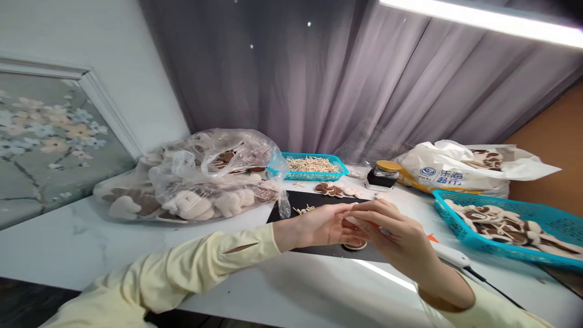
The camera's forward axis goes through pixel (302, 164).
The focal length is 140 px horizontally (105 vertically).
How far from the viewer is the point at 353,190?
0.468 m

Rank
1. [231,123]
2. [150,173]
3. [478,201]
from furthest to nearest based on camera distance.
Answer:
1. [231,123]
2. [478,201]
3. [150,173]

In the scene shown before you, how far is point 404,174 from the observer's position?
52.1 cm

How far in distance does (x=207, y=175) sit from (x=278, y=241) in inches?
9.58

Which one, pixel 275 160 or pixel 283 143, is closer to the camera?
pixel 275 160

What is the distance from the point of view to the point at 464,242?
32.3cm

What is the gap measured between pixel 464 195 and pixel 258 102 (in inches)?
32.00

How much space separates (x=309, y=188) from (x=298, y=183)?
4.0 centimetres

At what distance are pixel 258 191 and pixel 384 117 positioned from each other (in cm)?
54.4

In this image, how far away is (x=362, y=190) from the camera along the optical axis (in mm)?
488

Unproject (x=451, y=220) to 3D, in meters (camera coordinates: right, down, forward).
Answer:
(0.380, 0.190, 0.370)

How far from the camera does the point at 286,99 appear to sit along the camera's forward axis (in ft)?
1.755

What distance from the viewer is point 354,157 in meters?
0.653

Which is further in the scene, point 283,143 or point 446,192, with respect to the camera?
point 283,143

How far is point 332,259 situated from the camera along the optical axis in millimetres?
261

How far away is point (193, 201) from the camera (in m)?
0.316

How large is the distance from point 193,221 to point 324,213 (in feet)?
0.928

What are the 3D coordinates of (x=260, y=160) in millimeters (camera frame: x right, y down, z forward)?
(-136, -18, 471)

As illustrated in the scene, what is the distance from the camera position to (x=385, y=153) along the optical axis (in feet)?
1.663

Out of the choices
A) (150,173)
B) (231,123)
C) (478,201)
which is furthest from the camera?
(231,123)

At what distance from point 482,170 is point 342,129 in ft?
1.452

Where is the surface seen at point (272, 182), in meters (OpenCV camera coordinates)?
(-0.085, 0.069, 0.415)

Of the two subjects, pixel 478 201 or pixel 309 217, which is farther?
pixel 478 201
